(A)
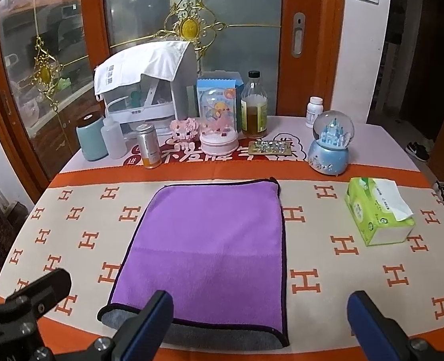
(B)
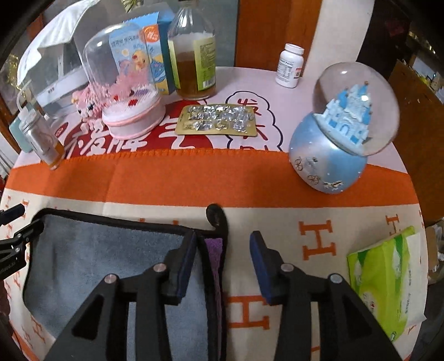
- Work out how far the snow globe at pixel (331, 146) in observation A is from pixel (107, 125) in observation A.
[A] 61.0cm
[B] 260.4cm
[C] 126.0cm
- A
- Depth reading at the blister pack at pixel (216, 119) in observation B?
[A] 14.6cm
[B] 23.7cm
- B
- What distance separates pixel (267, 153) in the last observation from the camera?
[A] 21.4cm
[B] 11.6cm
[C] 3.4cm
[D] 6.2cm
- A
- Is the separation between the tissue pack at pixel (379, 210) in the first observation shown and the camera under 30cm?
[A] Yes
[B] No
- B
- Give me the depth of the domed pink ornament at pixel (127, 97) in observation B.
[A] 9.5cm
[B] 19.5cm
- B
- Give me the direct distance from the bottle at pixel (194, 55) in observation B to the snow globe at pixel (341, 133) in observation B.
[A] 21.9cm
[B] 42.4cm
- A
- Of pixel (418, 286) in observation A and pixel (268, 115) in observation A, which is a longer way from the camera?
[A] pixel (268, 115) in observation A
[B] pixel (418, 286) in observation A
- A
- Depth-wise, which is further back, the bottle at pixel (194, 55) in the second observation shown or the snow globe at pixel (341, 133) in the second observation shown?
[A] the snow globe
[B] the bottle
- B
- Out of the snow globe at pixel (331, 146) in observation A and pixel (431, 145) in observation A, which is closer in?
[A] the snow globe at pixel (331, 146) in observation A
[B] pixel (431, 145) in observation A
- A
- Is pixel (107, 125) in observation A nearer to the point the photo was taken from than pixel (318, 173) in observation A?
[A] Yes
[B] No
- B
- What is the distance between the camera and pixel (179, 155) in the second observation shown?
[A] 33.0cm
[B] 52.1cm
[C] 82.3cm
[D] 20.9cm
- D
